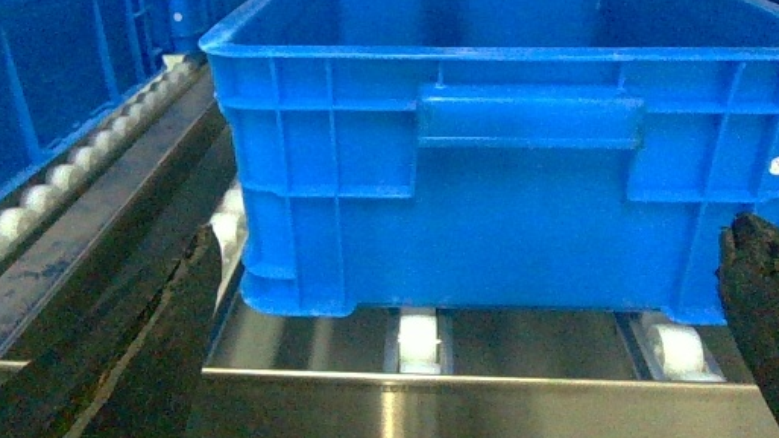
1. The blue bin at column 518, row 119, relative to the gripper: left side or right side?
Right, I think.
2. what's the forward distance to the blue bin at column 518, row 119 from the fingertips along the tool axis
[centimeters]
Roughly 16.3 cm ahead of the tips.
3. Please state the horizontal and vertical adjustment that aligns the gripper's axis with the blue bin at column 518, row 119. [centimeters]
Move 4.4 cm to the right and 6.3 cm down.
